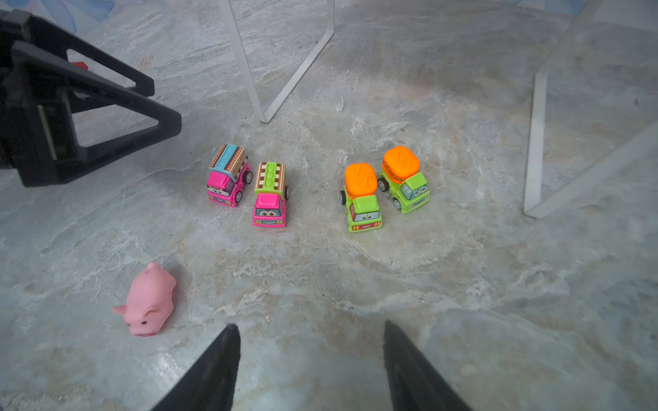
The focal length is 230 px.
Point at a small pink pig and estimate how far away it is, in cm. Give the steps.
Pixel: (147, 310)
Edges: (130, 288), (168, 316)
Size in the image = sqrt((168 - 130)^2 + (316 - 288)^2) = 47 px
Physical size: about 3.5 cm
Depth = focal length * physical size / size in the image = 230 * 3.5 / 47 = 17.1 cm
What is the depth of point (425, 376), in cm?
6.4
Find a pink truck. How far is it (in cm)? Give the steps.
Pixel: (231, 174)
Edges: (215, 202), (243, 148)
Size in the image = sqrt((243 - 215)^2 + (202 - 148)^2) = 61 px
Physical size: about 5.6 cm
Depth = focal length * physical size / size in the image = 230 * 5.6 / 61 = 21.1 cm
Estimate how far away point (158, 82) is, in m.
0.338
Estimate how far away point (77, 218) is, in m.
0.240
